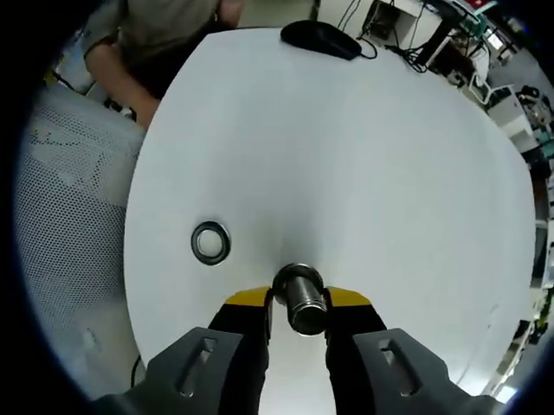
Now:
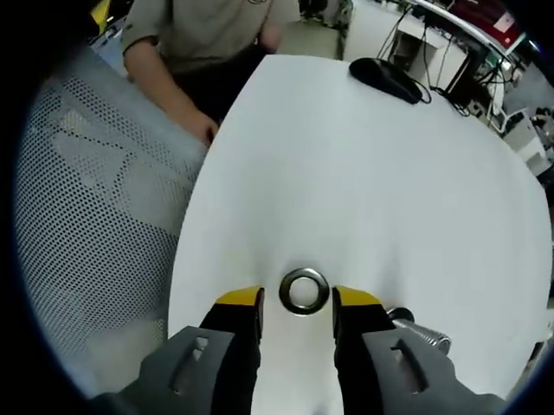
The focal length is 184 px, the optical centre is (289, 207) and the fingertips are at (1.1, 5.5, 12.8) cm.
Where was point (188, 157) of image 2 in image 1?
[131, 143]
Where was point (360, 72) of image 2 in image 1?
[292, 36]
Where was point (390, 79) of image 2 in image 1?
[324, 39]
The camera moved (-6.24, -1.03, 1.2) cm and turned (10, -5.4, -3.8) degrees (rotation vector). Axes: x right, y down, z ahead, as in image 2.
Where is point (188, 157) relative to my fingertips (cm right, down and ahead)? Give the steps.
In image 1: (131, 143)
Lens distortion: too large to triangulate
Depth ≈ 15.6 cm
Right of the camera ≈ -10.0 cm
Down from the camera ≈ -5.0 cm
Offset = (right, down, depth) - fingertips = (-10.0, -5.0, 15.6) - (1.1, 5.5, 12.8) = (-11.1, -10.5, 2.8) cm
Would closing now pinch that exact spot? no
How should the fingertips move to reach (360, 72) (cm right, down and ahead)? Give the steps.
In image 1: (292, 36)
Lens distortion: too large to triangulate
Depth ≈ 18.9 cm
Right of the camera ≈ 9.9 cm
Down from the camera ≈ -19.0 cm
Offset = (right, down, depth) - fingertips = (9.9, -19.0, 18.9) - (1.1, 5.5, 12.8) = (8.8, -24.5, 6.1) cm
Would closing now pinch that exact spot? no
